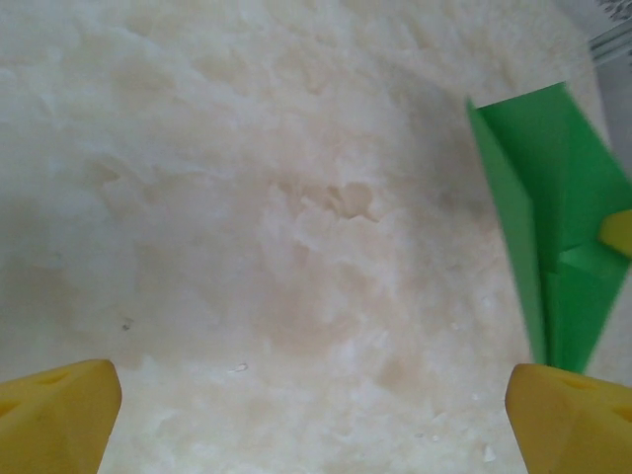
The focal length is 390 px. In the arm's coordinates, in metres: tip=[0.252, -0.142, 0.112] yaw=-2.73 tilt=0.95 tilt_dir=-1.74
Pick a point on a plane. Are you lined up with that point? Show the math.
Plane: at (558, 226)
Spot straight below the gripper: (172, 369)
Gap right in the image ~ 0.169 m
Gap up in the image ~ 0.075 m
Image right, in the arm's axes = (cos(yaw), sin(yaw)) = (cos(-2.73), sin(-2.73)) = (-0.916, -0.400)
Image up, in the arm's axes = (-sin(yaw), cos(yaw)) = (0.400, -0.916)
Move = gap right * image right + gap up * image up = 0.169 * (-0.916, -0.400) + 0.075 * (0.400, -0.916) = (-0.125, -0.136) m
Goal = tip + move = (0.252, -0.142) + (-0.125, -0.136) = (0.127, -0.278) m
Distance to move = sqrt((-0.125)**2 + (-0.136)**2) = 0.185 m
Lined up (within 0.02 m)? 0.185 >= 0.02, so no
